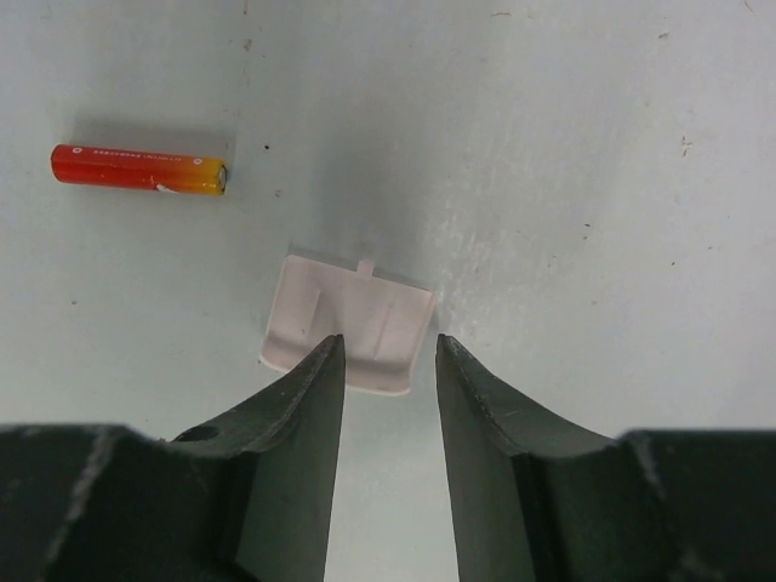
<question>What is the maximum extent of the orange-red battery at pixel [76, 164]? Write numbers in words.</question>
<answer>Four centimetres</answer>
